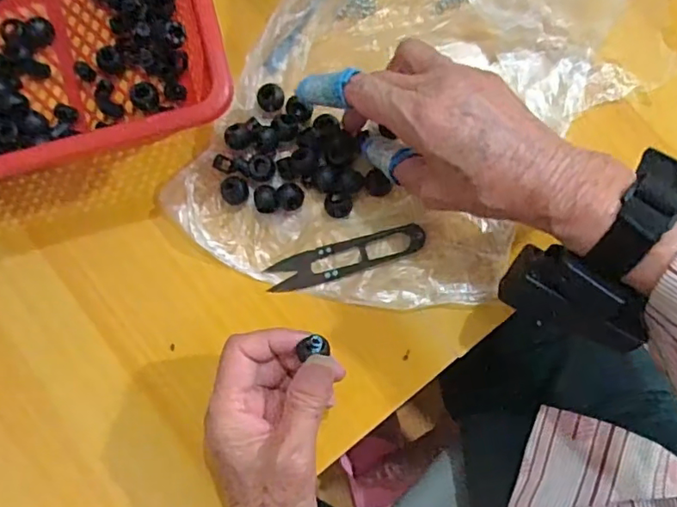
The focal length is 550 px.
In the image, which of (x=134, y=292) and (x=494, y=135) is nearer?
(x=494, y=135)

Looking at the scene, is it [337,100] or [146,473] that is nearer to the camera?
[337,100]

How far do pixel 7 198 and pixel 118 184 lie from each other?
0.074 m

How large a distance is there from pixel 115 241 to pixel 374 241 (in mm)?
167

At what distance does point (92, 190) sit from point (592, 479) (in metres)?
0.376

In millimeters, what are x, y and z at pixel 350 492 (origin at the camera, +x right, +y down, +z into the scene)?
(18, 348, 803)

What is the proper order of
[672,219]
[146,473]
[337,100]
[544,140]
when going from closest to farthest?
[672,219] → [544,140] → [337,100] → [146,473]

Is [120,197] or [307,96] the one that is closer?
[307,96]

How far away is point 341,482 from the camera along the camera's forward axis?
82.2 centimetres

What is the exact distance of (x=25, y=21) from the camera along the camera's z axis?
37.5 centimetres

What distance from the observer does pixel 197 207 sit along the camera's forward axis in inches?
14.05

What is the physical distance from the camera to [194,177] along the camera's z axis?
0.358 meters

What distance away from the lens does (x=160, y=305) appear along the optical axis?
356 millimetres

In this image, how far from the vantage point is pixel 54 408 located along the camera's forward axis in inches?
13.85

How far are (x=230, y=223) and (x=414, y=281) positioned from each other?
4.85 inches

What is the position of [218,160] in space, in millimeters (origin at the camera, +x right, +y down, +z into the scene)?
(-77, -60, 356)

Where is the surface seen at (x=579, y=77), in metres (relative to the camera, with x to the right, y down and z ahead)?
(0.158, -0.115, 0.357)

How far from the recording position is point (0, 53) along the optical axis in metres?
0.369

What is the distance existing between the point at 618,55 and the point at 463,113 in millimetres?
161

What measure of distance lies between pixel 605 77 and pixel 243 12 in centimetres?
24.5

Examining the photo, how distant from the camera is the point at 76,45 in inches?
14.87

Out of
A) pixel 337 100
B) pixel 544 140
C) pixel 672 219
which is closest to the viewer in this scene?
pixel 672 219

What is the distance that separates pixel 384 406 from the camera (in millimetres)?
348
